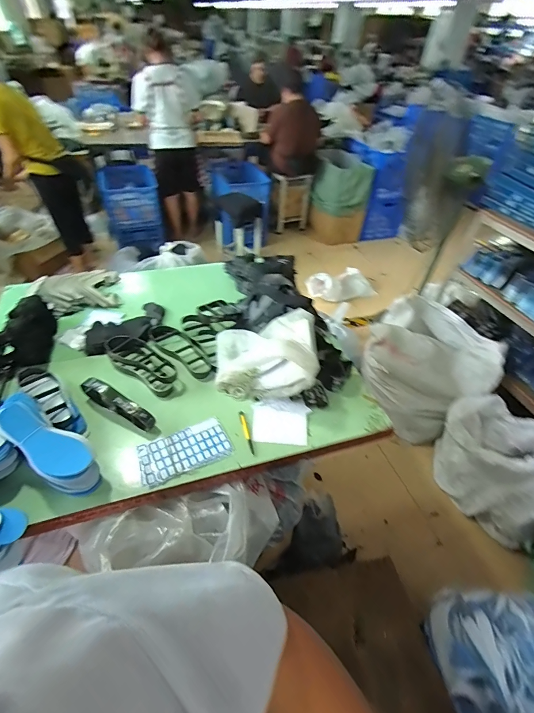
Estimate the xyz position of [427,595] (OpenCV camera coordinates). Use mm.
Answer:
(630, 937, 1311)

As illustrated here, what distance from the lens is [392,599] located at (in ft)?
4.07

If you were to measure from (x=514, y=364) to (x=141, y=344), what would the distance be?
5.216 feet

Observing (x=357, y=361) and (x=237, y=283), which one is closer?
(x=237, y=283)

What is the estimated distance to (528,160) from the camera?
4.511ft

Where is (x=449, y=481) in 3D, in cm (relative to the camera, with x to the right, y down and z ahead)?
(85.6, 58.7, 156.9)

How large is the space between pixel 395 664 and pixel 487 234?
1834 millimetres

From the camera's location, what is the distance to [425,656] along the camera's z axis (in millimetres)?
1135

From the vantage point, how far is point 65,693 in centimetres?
12.1

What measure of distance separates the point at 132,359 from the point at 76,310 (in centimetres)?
35.6

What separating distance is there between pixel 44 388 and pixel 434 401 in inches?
62.69

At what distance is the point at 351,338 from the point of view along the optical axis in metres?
1.97

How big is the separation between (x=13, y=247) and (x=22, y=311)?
5.182 feet

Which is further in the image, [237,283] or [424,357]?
[424,357]

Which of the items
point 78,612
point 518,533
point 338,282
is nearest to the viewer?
point 78,612

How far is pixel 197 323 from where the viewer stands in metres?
1.25

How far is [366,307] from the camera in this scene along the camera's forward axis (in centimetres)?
268.2

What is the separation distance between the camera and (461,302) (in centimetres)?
190.4

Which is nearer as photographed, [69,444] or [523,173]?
[69,444]

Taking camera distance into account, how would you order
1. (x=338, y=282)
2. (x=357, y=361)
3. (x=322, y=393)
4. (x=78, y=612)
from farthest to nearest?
(x=338, y=282), (x=357, y=361), (x=322, y=393), (x=78, y=612)

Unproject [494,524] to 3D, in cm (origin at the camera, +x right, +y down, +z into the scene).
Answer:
(100.8, 74.5, 148.6)

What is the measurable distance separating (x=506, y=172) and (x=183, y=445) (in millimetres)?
1734

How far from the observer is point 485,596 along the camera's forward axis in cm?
110.7
